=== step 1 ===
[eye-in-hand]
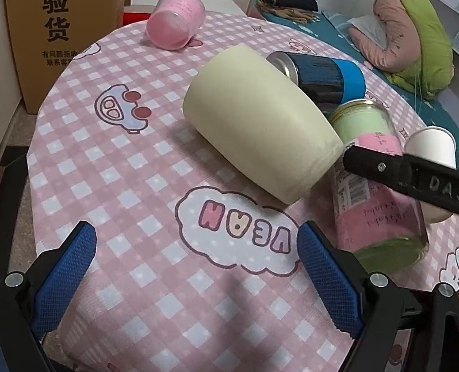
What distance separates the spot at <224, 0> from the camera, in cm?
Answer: 136.7 cm
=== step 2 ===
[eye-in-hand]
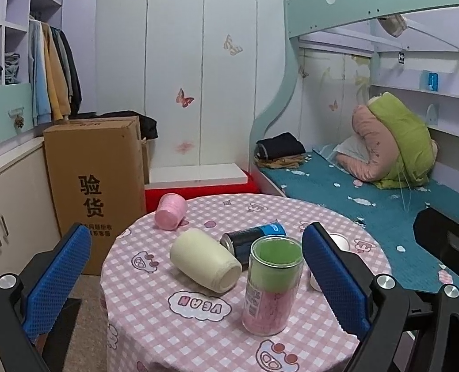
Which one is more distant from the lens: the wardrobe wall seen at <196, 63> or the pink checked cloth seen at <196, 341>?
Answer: the wardrobe wall
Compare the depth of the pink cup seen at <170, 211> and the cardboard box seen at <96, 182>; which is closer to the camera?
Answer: the pink cup
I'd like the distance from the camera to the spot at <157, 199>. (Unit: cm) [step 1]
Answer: 18.0 cm
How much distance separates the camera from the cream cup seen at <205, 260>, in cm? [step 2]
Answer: 40.8 cm
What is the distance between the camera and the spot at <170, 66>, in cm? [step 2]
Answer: 167.8 cm
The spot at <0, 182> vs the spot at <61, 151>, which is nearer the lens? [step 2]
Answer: the spot at <0, 182>
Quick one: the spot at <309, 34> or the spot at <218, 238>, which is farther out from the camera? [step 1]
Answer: the spot at <309, 34>
